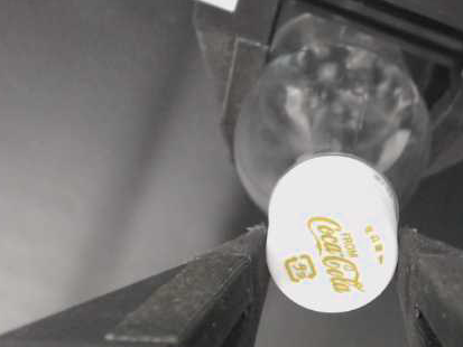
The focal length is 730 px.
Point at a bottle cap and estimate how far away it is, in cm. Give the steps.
Location: (331, 233)
Opposite edges: (332, 152), (332, 312)
Size in pixels = 312 - 152 = 160 px
Real size: about 3.9 cm
Distance from the camera = focal length * real size / size in pixels = 730 * 3.9 / 160 = 17.8 cm
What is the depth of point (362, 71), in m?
0.227
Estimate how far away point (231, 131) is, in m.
0.285
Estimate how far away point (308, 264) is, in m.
0.164
